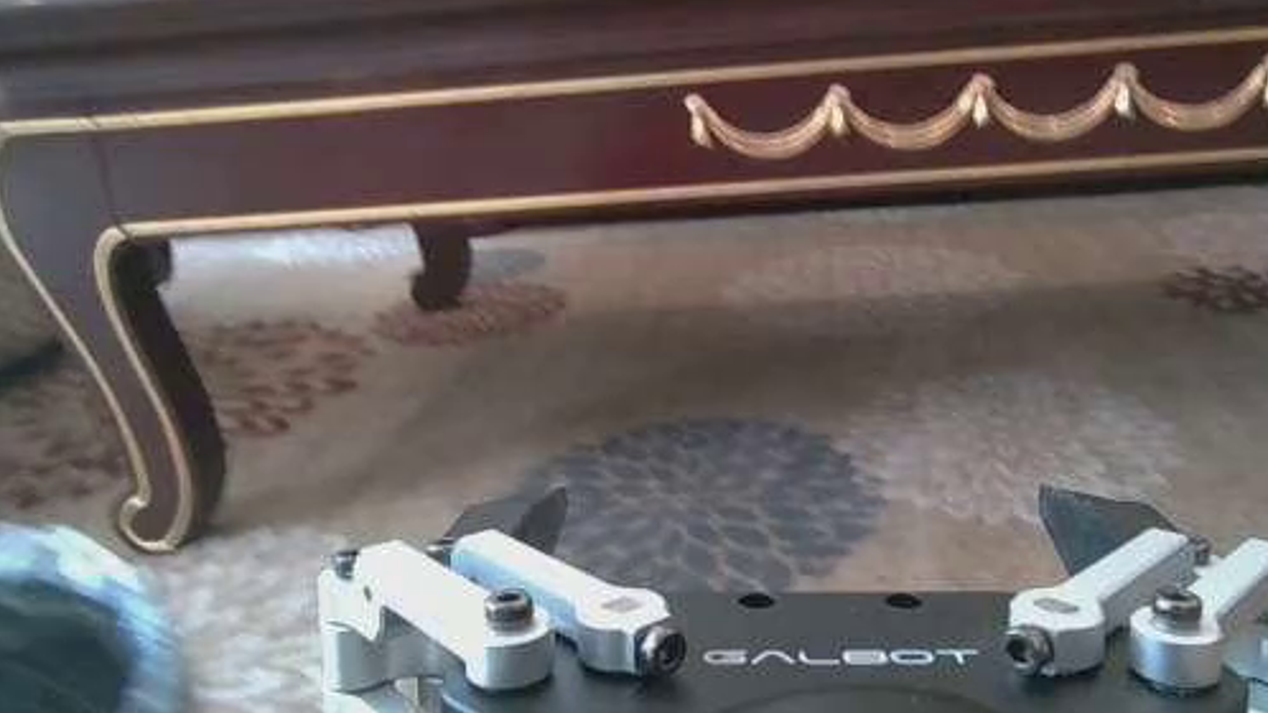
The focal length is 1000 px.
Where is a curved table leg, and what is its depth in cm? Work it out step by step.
Position in the image: (92, 276)
Edge pixels: (23, 122), (194, 537)
Apparent size = sqrt((194 - 23)**2 + (537 - 122)**2) = 449 px
Actual size ~ 39.8 cm
Depth = focal length * actual size / apparent size = 1000 * 39.8 / 449 = 88.6 cm
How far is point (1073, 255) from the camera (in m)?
1.588
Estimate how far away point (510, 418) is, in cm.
116.7
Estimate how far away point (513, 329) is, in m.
1.460
